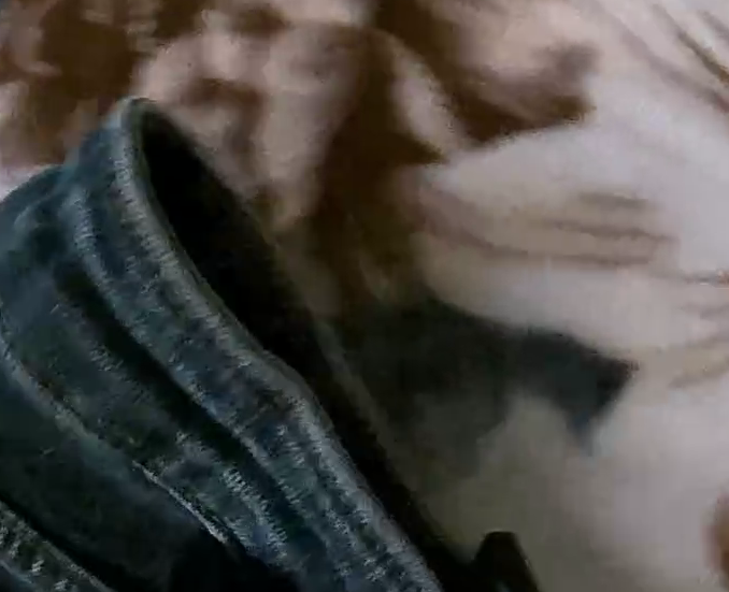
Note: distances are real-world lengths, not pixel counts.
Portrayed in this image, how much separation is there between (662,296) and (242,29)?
3.88 inches

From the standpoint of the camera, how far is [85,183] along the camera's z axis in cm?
9.1

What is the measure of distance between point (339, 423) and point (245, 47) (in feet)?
0.26

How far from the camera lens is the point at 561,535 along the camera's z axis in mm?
119

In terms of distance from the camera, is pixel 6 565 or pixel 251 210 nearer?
pixel 6 565

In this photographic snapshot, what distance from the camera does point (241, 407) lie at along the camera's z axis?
91 millimetres

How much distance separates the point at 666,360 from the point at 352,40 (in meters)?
0.09

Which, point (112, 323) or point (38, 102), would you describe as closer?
point (112, 323)

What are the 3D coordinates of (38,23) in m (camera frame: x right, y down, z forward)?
(-0.083, -0.073, 0.147)

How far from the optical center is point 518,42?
116mm

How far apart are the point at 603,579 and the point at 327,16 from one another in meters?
0.12

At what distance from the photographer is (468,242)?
0.398ft

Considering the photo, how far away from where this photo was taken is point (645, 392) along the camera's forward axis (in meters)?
0.11

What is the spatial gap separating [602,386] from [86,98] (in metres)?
0.13

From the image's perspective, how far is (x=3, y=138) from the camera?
151 millimetres

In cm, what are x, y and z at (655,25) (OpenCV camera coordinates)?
(5.4, -5.2, 10.8)

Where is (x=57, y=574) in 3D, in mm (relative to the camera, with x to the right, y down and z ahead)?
(-52, 46, 95)

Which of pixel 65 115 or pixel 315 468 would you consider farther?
pixel 65 115

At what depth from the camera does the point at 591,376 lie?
11.6 cm

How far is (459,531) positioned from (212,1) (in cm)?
12.3

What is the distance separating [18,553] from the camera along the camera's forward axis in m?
0.10
